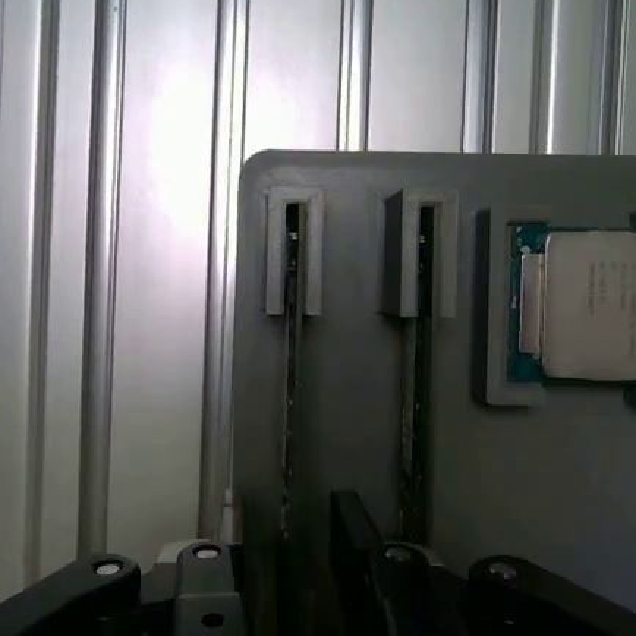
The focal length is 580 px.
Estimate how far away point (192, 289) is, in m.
0.189
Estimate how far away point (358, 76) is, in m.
0.187
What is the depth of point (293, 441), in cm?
17.7
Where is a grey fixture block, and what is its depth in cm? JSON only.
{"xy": [362, 299], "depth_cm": 17.7}
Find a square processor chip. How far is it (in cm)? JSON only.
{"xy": [605, 299], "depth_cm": 16.2}
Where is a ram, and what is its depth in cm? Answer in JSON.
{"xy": [292, 372], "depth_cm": 17.4}
